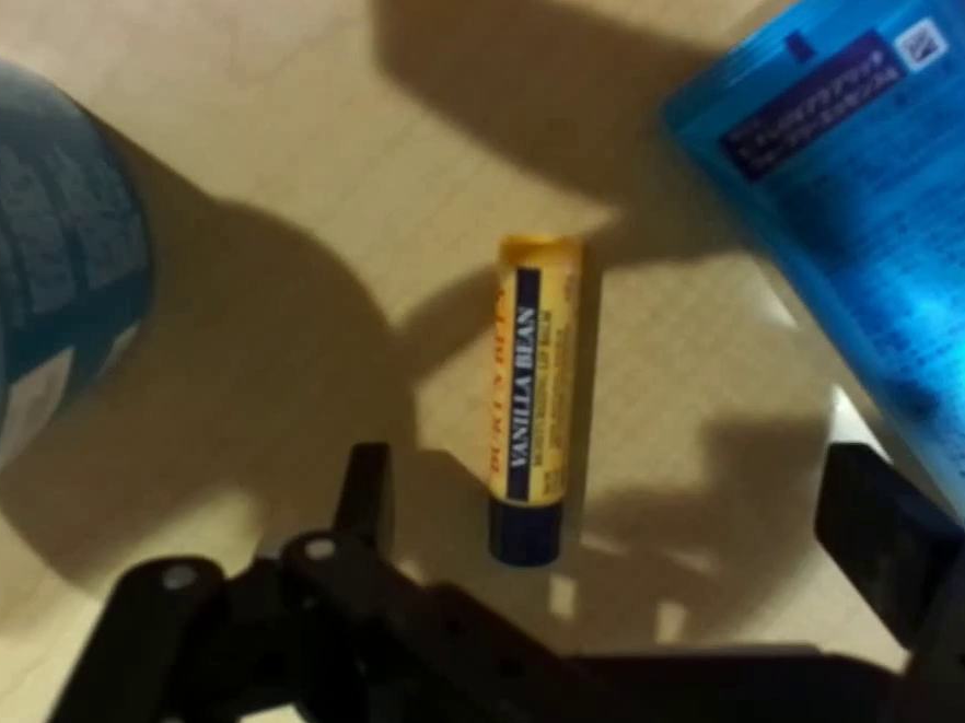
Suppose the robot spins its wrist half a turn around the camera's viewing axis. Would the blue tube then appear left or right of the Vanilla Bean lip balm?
left
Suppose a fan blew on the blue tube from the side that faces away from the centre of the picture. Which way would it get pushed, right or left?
left
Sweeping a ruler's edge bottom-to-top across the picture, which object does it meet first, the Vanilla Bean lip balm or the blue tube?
the Vanilla Bean lip balm
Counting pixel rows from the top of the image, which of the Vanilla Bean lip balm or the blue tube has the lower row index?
the blue tube
